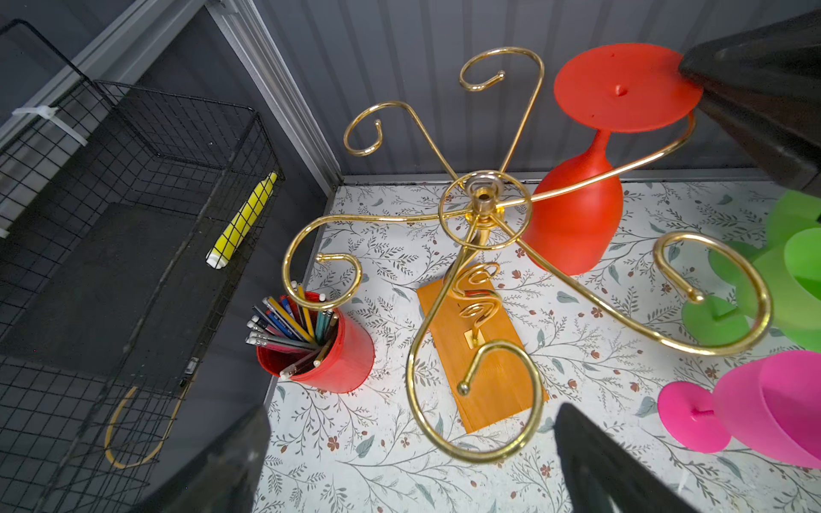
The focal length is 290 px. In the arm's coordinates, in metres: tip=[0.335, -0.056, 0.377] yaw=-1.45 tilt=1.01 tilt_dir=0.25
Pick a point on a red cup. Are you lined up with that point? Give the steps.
Red cup: at (338, 355)
Where the gripper would land if lowered straight down: (458, 433)
Error right in the picture ≈ -0.132 m
Error up in the picture ≈ 0.077 m
Picture right, in the arm's axes = (cos(yaw), sin(yaw)) = (cos(-1.45), sin(-1.45)) = (0.121, -0.993)
Picture up, in the arm's axes = (-sin(yaw), cos(yaw)) = (0.993, 0.121)
Move = error right × picture right + error up × picture up = -0.132 × (0.121, -0.993) + 0.077 × (0.993, 0.121) = (0.060, 0.140) m
Goal = tip + move = (0.335, -0.056) + (0.060, 0.140) = (0.395, 0.084) m
Length of the move = √(0.060² + 0.140²) = 0.152 m
Lined up (within 0.02 m)? 0.152 ≥ 0.02, so no
